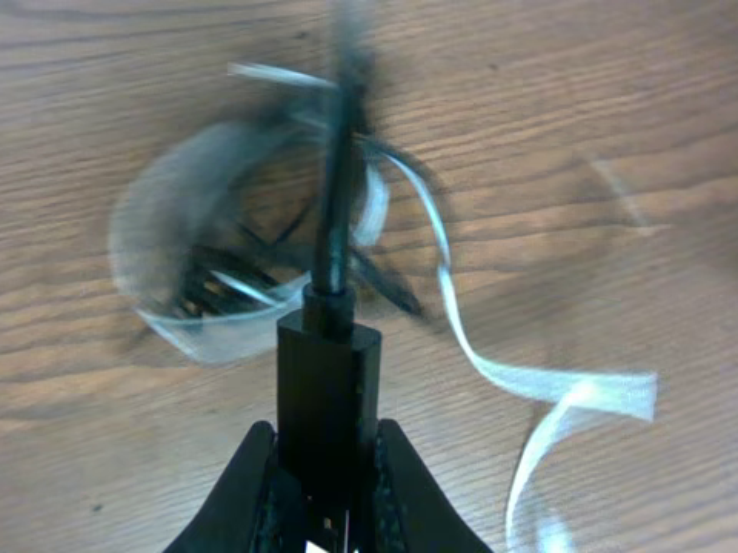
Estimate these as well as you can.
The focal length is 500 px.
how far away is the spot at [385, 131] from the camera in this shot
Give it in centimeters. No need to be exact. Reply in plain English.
From the lens, the spot at [385, 131] is about 30 cm away.
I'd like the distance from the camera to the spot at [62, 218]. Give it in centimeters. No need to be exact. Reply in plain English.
The distance from the camera to the spot at [62, 218] is 26 cm.
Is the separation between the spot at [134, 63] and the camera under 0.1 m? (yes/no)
no
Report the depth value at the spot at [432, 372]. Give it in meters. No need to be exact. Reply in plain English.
Relative to the camera, the spot at [432, 372] sits at a depth of 0.28 m.
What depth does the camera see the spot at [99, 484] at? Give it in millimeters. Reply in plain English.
Looking through the camera, the spot at [99, 484] is about 238 mm away.
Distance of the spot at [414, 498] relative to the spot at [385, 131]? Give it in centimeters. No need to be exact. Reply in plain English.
Straight-line distance, the spot at [385, 131] to the spot at [414, 498]: 26 cm.
